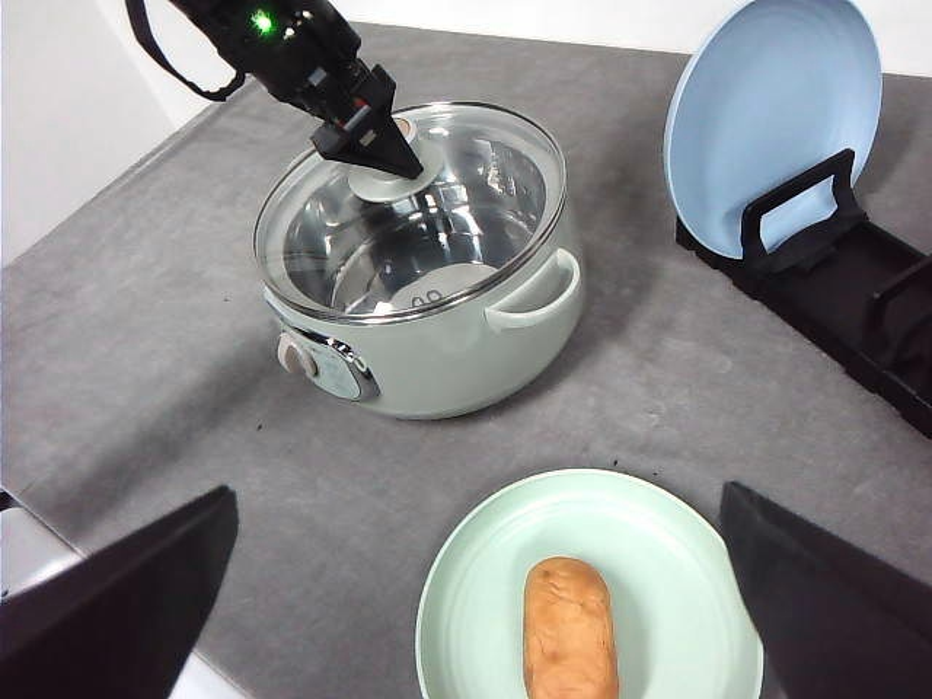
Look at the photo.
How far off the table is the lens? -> Roughly 432 millimetres.
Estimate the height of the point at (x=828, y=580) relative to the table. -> Roughly 343 millimetres.
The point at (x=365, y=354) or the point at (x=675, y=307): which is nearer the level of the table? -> The point at (x=675, y=307).
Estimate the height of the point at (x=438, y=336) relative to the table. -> Roughly 112 millimetres.
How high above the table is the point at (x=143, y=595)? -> Roughly 357 millimetres.
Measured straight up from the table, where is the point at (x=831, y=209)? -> Roughly 25 millimetres.
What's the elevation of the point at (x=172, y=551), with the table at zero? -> Roughly 355 millimetres.
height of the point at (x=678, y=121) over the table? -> Roughly 138 millimetres.
